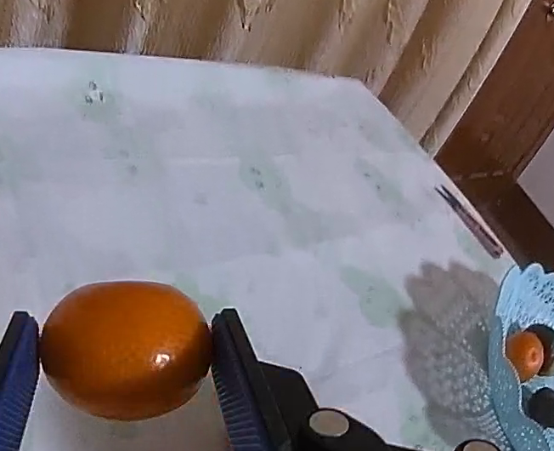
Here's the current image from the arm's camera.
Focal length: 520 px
How much distance separates the camera from the spot at pixel (130, 61), in millimeters?
Answer:
411 millimeters
Could you estimate how far the spot at pixel (101, 299) is from the camera, in millimeters?
Answer:
108 millimeters
How far from the camera would you say the spot at pixel (25, 134) is, in millimeters?
Answer:
321 millimeters
What distance is the spot at pixel (364, 174) from the camera at, in millimeters?
Answer:
495 millimeters
